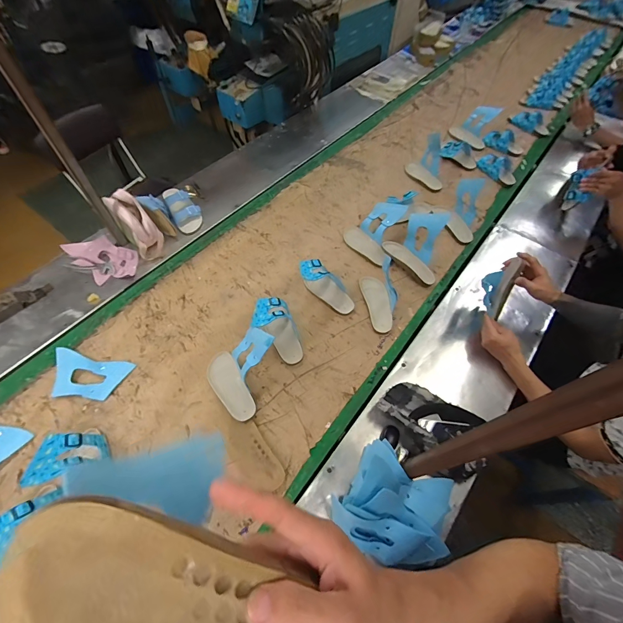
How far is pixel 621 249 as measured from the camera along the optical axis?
1.28m

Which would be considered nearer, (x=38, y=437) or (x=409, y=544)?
(x=409, y=544)

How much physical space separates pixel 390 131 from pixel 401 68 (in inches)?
28.83

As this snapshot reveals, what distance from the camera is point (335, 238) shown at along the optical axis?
3.827ft

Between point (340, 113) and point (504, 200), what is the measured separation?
0.97 meters

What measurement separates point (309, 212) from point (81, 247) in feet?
2.64

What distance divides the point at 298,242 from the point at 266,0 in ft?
3.58

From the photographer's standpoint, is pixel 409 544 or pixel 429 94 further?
pixel 429 94

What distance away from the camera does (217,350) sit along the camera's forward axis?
92.1 centimetres

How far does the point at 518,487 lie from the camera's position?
1.42 metres

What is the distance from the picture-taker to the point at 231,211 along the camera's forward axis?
1276 mm

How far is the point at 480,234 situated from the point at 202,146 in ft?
7.40

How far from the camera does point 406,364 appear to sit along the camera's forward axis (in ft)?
3.02

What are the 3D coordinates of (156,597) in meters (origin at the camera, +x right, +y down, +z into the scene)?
(-0.090, 0.166, 0.187)

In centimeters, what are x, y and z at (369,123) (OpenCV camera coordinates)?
(29.9, -97.1, 166.0)

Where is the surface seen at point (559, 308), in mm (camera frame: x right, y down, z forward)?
(730, -9, 945)

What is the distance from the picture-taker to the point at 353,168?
4.621 ft

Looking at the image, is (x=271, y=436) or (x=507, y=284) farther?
(x=507, y=284)

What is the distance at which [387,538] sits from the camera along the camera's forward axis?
65.3cm

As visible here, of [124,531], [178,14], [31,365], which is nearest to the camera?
[124,531]

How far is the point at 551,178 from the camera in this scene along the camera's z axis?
55.92 inches

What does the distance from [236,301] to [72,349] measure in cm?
45.6

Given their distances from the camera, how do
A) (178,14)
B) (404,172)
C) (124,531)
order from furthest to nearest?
(178,14), (404,172), (124,531)
